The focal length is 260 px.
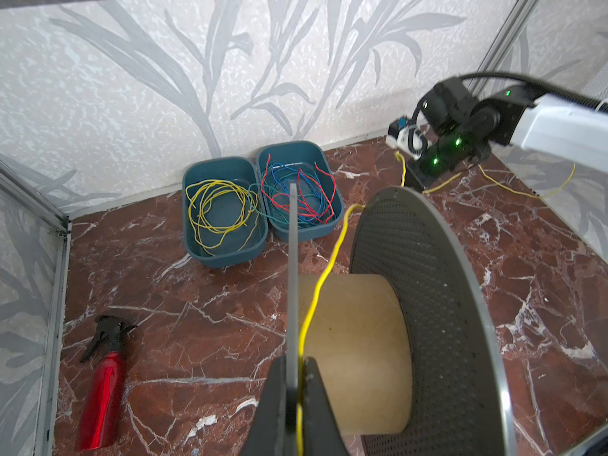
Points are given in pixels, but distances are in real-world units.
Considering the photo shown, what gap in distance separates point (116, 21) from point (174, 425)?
0.60 metres

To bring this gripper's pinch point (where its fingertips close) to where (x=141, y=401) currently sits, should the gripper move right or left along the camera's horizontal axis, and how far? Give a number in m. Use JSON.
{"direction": "left", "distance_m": 0.264}

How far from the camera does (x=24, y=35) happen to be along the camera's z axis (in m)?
0.36

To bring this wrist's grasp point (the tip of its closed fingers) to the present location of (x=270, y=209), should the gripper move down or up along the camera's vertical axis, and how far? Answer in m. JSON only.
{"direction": "up", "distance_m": 0.088}

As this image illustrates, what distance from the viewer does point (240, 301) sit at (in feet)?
1.65

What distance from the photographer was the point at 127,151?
1.801 feet

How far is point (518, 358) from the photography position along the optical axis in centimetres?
48.3

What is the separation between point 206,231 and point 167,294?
0.471ft

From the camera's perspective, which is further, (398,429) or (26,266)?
(26,266)

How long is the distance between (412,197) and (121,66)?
0.54 meters

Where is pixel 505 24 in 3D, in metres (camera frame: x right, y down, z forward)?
(0.532, -0.502, 0.691)

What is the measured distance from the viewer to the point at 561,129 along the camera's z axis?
340 millimetres

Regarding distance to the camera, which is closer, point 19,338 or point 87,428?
point 87,428

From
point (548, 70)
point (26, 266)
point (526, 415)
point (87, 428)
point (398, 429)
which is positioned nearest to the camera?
point (398, 429)

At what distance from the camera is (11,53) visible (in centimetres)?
36.7

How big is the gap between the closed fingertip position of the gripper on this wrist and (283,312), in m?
0.42

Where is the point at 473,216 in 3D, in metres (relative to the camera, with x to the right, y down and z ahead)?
(0.414, -0.026, 0.642)

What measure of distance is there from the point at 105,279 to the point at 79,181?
22.3 centimetres

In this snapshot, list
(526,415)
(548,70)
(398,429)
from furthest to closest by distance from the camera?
(548,70) > (526,415) > (398,429)

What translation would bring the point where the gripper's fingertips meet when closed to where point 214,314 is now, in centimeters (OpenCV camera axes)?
(-16.9, 10.5, 39.3)

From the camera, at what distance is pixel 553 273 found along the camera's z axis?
22.73 inches

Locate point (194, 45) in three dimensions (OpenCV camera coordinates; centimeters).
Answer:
(-19.8, -30.9, 45.4)

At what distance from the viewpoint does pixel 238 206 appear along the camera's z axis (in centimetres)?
61.0

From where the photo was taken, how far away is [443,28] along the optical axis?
636mm

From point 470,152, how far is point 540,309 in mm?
350

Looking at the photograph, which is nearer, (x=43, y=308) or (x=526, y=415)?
(x=526, y=415)

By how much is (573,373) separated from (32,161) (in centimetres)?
108.1
